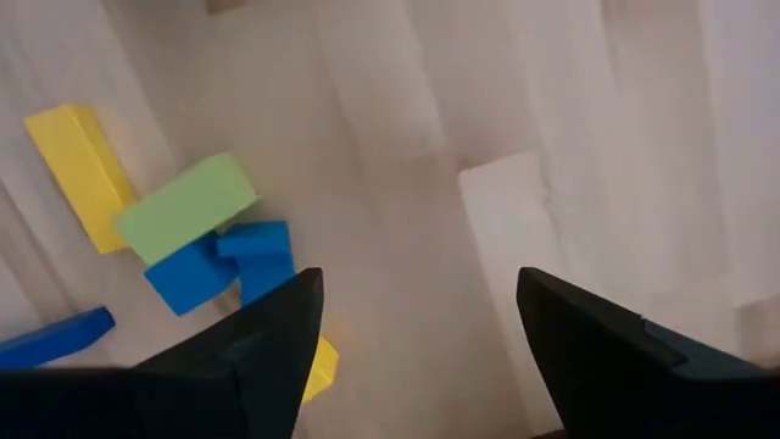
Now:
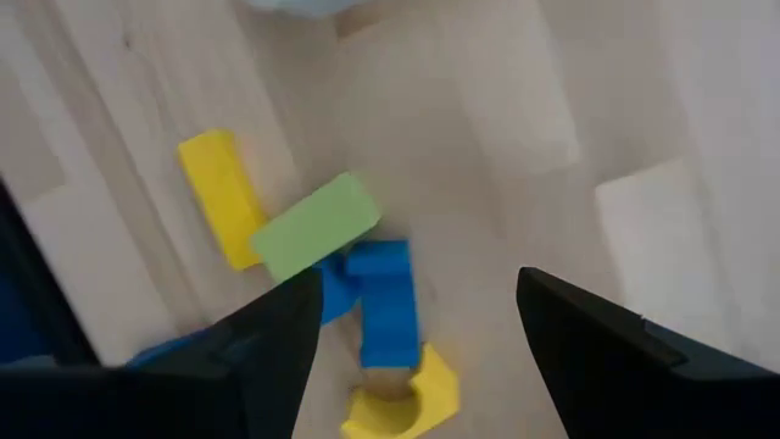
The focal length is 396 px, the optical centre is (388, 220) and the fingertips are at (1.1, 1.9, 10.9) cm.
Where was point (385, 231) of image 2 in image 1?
[261, 211]
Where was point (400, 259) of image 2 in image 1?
[279, 240]
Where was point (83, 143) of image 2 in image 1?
out of view
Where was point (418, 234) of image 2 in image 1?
[295, 215]
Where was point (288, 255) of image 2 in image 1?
[155, 237]
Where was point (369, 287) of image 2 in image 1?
[246, 267]
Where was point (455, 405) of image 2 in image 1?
[331, 377]
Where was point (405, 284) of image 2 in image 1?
[285, 265]
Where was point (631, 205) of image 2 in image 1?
[490, 193]
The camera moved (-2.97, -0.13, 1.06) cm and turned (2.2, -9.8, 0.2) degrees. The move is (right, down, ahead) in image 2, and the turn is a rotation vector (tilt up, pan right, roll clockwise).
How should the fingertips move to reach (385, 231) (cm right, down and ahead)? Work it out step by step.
In image 1: (261, 211)
Lens distortion: small
Without the rotation = (261, 211) rotated by (-2.2, 9.8, -0.2) degrees = (332, 227)
Parallax in x = 332 - 385 = -53 px
Pixels from centre = 332 - 388 = -56 px
Depth = (focal length * move right - pixels from centre * move ahead) / parallax = (396 * (-2.97) - (-56) * 1.06) / (-53) = (-1176.12 - (-59.36)) / (-53) = -1116.76 / (-53) = 21.1 cm
Right of the camera = (x - centre x) * depth / focal length = (385 - 388) * 21.1 / 396 = -0.2 cm
Down from the camera = (y - centre y) * depth / focal length = (231 - 220) * 21.1 / 396 = 0.6 cm
Offset = (right, down, depth) - fingertips = (-0.2, 0.6, 21.1) - (1.1, 1.9, 10.9) = (-1.3, -1.3, 10.2) cm
If I closed now, would that point be between the fingertips? no
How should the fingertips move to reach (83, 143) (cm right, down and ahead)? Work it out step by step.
In image 1: out of view, so can't triangulate
Depth ~ 23.6 cm
Right of the camera ~ -18.4 cm
Down from the camera ~ -4.7 cm
Offset = (right, down, depth) - fingertips = (-18.4, -4.7, 23.6) - (1.1, 1.9, 10.9) = (-19.5, -6.6, 12.7) cm
If I closed now, would that point be between the fingertips? no
